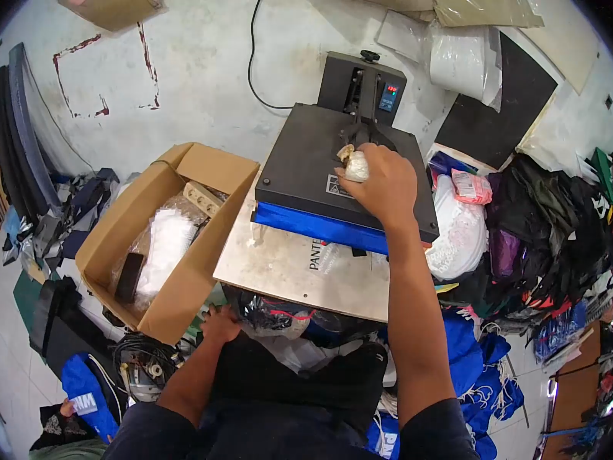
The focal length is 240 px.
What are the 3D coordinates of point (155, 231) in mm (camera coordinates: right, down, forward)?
(-519, -1, 697)

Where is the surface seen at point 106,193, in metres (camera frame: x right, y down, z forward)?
(-1.690, -0.339, 1.460)

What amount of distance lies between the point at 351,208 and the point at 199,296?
444mm

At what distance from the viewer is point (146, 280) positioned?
60.4cm

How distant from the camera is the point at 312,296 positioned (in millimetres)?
522

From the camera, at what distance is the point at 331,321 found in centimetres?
76.6

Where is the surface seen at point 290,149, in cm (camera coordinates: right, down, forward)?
(-3.4, -17.9, 50.3)

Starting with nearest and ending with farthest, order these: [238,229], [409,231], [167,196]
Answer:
1. [409,231]
2. [238,229]
3. [167,196]

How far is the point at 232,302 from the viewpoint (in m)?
0.663

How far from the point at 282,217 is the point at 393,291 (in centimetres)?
24.8

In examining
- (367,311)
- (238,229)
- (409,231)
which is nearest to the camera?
(409,231)

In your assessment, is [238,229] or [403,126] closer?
[238,229]

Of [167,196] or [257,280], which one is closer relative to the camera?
[257,280]

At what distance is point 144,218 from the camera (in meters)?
0.683

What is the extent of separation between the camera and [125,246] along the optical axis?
0.633 meters

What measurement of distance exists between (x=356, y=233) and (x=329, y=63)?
55.2 centimetres

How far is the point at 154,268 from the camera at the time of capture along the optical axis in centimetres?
63.7

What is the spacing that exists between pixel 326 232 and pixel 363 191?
136 millimetres

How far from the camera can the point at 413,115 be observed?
823mm

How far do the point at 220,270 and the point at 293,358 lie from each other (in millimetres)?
682

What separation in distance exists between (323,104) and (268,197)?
0.465m

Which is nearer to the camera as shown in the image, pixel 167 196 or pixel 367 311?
pixel 367 311

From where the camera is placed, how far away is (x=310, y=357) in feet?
3.226
